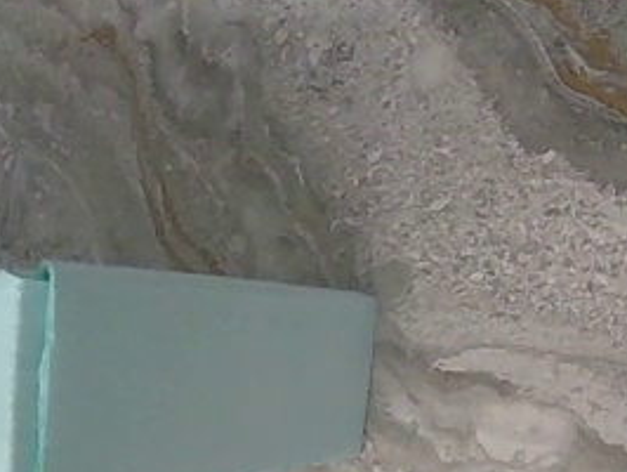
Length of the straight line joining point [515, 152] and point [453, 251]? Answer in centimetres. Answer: It comes to 3 cm.
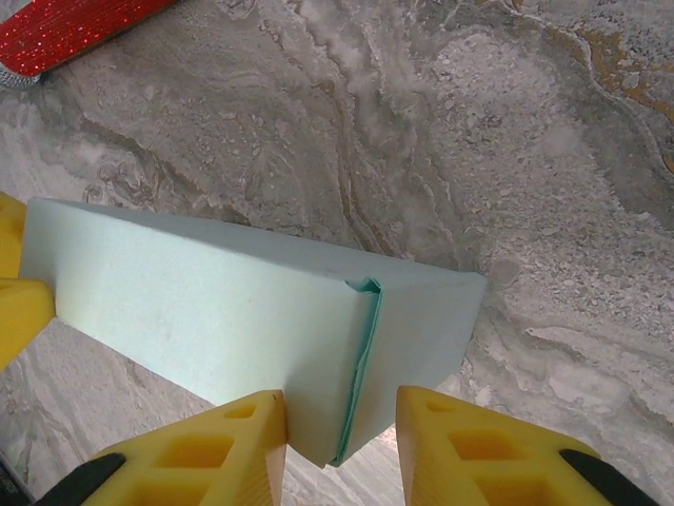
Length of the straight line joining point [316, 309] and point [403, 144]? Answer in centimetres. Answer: It comes to 12 cm.
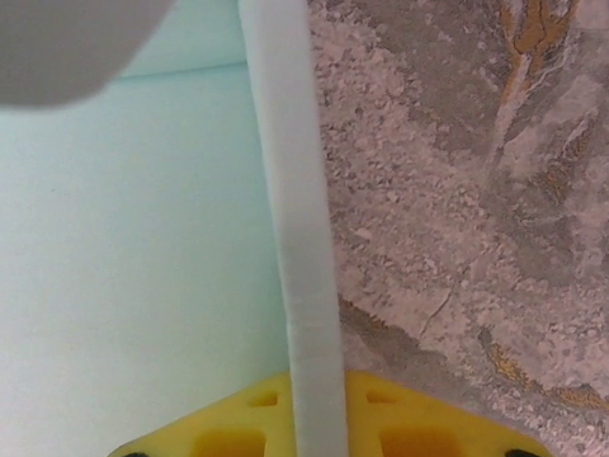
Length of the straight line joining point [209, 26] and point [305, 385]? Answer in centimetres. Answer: It comes to 7 cm.
